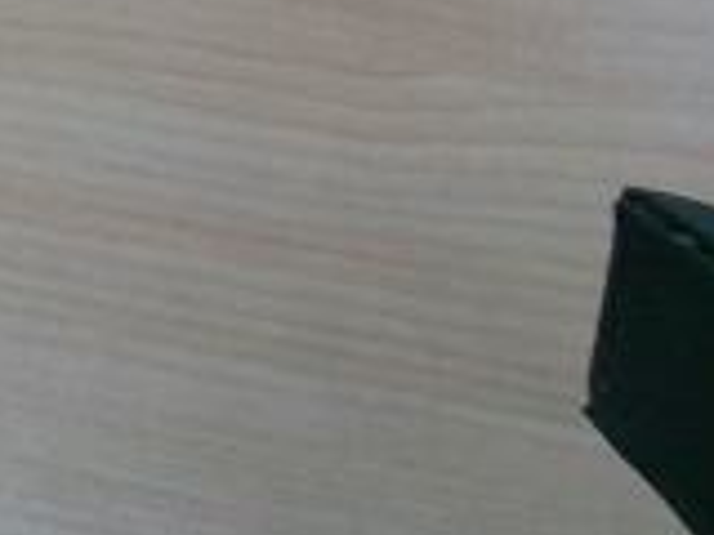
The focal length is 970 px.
(1) So how far away from us is pixel (149, 425) in this picture? A rough figure will do. Tell me briefly.
Solution: About 15 centimeters.
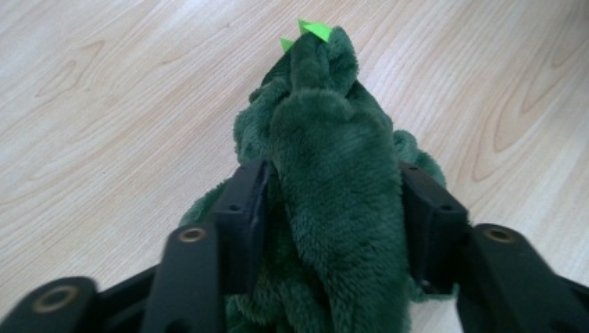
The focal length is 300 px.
(2) So how far away from us is pixel (550, 38) in this picture? A rough figure will do. Tell me briefly.
Solution: About 23 centimeters.
